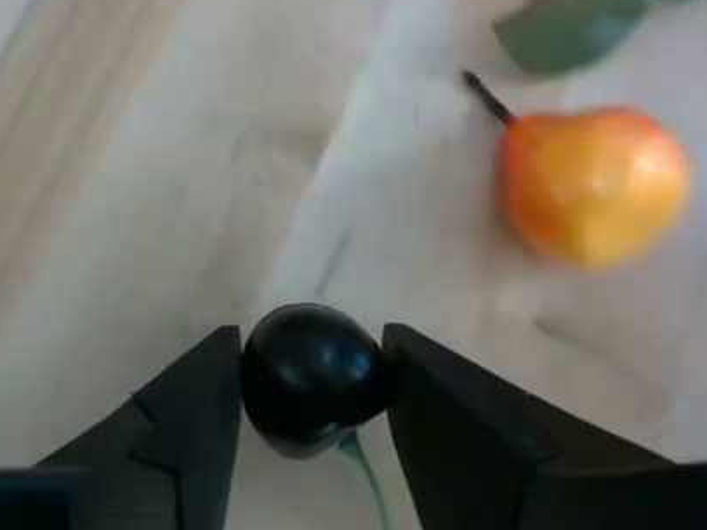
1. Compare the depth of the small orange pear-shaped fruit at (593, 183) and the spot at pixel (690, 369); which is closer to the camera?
The small orange pear-shaped fruit at (593, 183).
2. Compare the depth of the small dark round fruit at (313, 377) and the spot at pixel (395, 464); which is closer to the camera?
The small dark round fruit at (313, 377).
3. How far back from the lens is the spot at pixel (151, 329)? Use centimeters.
Roughly 10.8 cm.
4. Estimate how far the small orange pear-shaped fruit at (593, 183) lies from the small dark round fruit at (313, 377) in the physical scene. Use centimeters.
Roughly 6.1 cm.
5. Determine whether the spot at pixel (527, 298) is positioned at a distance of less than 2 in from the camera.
No.
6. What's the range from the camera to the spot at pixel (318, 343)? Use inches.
Roughly 3.7 in.
